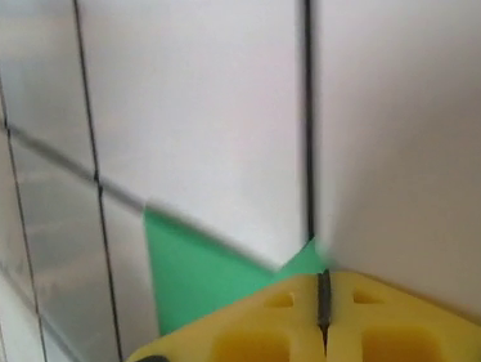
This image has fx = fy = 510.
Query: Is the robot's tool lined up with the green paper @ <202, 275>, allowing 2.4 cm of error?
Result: No.
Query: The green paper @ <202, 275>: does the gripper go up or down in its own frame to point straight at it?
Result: You'd move down.
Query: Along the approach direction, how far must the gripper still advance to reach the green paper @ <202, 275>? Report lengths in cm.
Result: Roughly 2.9 cm ahead of the tips.
